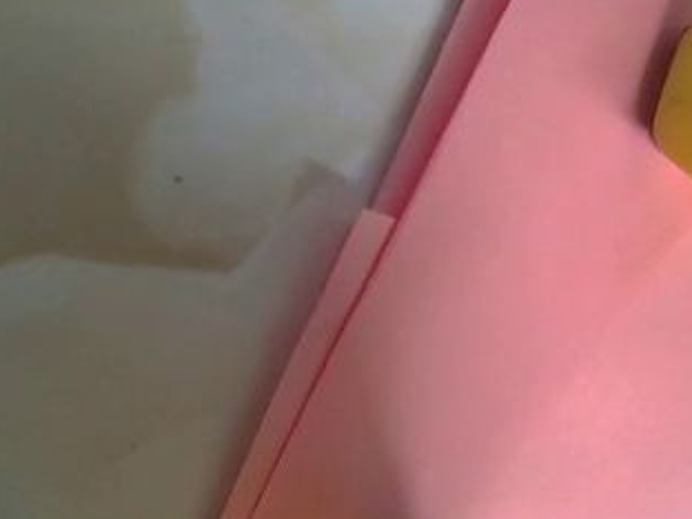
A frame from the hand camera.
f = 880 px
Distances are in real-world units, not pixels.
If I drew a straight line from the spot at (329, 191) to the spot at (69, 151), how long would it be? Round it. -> 2 centimetres
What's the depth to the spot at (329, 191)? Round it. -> 8 centimetres
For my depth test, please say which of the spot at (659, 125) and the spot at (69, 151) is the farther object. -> The spot at (659, 125)
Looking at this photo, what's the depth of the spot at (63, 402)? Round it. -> 7 centimetres
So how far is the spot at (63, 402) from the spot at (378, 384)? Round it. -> 3 centimetres
